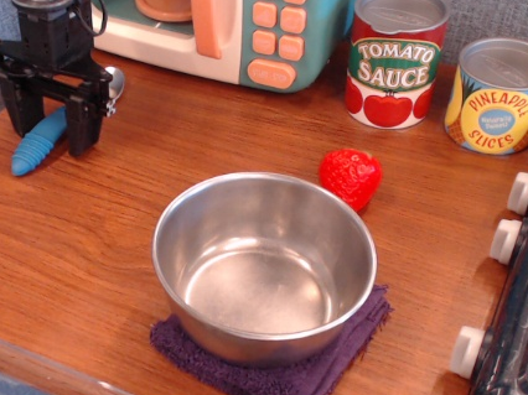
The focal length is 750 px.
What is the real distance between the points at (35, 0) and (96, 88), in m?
0.068
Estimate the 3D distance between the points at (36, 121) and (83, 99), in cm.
7.8
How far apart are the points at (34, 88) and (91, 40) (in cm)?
5.3
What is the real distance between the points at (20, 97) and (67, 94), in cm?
4.4
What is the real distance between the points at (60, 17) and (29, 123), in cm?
9.7
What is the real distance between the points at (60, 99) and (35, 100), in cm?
4.0
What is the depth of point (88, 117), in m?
0.522
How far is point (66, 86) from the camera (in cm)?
53.0
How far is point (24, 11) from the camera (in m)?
0.495
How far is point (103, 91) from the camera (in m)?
0.512
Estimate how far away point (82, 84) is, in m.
0.517
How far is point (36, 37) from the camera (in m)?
0.503
